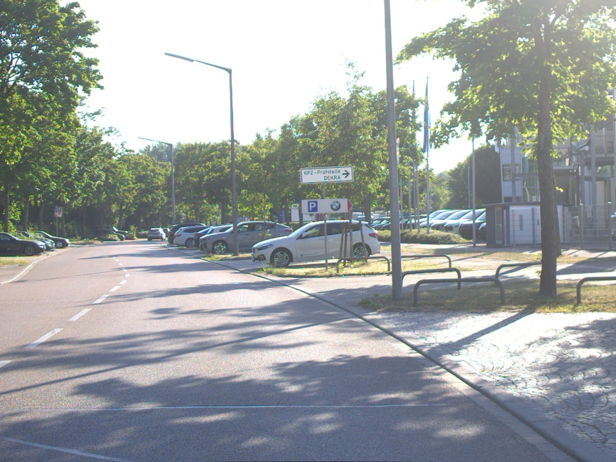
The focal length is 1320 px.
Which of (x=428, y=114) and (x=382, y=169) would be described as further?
(x=428, y=114)

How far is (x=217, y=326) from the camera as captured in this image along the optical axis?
62.9 ft

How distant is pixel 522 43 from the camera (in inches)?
826

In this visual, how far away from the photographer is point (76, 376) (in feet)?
42.7

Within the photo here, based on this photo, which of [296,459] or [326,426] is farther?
[326,426]

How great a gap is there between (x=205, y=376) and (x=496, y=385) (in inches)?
113

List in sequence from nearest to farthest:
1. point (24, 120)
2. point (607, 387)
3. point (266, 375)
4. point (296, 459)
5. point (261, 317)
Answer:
point (296, 459)
point (607, 387)
point (266, 375)
point (261, 317)
point (24, 120)

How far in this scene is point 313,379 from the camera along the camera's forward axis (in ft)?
41.4

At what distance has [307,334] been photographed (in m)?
17.6

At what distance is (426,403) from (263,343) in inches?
225

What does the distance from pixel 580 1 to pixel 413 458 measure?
12942 mm

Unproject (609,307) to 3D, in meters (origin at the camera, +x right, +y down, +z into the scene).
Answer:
(4.54, 1.14, 19.85)

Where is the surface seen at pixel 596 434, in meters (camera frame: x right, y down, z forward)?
(2.02, 1.41, 9.23)

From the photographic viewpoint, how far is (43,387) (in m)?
12.0

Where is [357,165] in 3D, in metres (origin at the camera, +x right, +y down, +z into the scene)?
(1.42, -1.85, 37.55)

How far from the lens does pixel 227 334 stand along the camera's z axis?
57.9 ft

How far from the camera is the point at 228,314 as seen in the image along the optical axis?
21.6m

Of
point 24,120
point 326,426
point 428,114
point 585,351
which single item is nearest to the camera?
point 326,426

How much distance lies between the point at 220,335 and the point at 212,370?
4.10 metres

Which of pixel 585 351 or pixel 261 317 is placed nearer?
pixel 585 351

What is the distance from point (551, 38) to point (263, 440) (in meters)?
13.2

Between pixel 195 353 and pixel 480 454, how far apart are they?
6.94 metres

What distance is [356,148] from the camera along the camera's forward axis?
127ft
